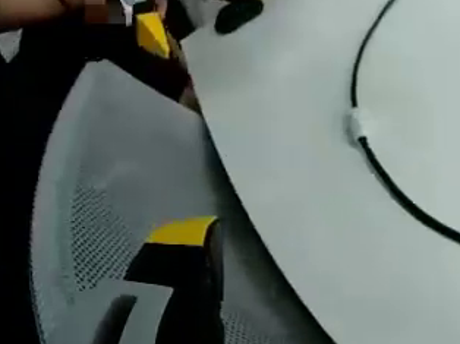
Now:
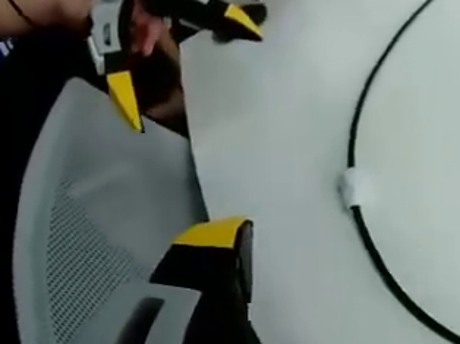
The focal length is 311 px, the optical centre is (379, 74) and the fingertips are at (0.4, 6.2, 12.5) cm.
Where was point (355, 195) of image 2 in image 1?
[361, 128]
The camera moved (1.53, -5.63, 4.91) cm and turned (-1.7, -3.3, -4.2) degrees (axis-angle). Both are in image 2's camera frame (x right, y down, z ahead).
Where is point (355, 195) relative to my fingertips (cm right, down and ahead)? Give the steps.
Same point in image 1: (361, 128)
Lens distortion: too large to triangulate
Depth ≈ 24.3 cm
Right of the camera ≈ -2.0 cm
Down from the camera ≈ 10.0 cm
From the fingertips = (right, down, depth) − fingertips = (-2.0, 10.0, 24.3) − (0.4, 6.2, 12.5) = (-2.4, 3.8, 11.8) cm
Between the fingers? no
